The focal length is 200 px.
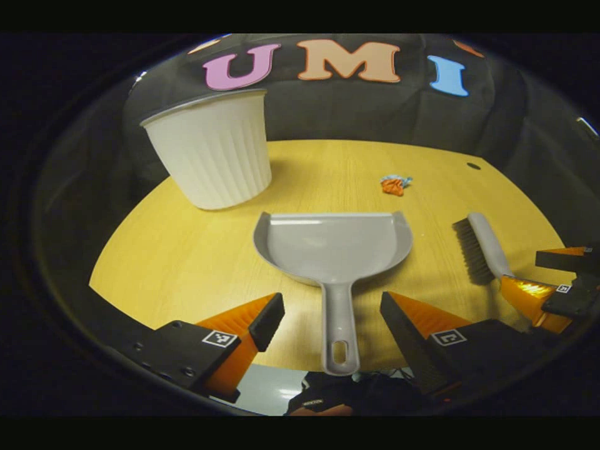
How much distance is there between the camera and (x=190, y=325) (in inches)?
3.14

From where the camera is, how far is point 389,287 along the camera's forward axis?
194 millimetres

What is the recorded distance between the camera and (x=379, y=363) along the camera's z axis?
5.13 inches

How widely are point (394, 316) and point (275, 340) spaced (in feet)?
0.403

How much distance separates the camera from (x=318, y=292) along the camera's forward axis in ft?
0.671

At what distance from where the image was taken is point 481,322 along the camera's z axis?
5.5 cm

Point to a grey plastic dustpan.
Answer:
(335, 244)

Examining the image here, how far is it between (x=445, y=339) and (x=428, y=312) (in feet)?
0.125

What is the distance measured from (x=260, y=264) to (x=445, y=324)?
0.213 m

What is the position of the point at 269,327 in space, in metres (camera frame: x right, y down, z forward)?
(-0.022, 0.075, 0.113)

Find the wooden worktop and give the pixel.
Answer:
(182, 262)

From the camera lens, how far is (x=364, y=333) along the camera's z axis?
0.159 m

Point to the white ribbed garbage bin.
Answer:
(210, 153)

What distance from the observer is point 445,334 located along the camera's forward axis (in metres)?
0.058

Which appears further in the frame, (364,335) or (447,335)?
(364,335)

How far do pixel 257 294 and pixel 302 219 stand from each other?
12.9 cm

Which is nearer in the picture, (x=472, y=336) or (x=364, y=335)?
(x=472, y=336)

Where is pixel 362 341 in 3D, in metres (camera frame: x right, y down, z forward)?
(0.055, 0.129, 0.153)

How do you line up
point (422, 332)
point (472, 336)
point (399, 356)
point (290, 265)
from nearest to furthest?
1. point (472, 336)
2. point (422, 332)
3. point (399, 356)
4. point (290, 265)

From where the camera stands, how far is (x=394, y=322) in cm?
10.2
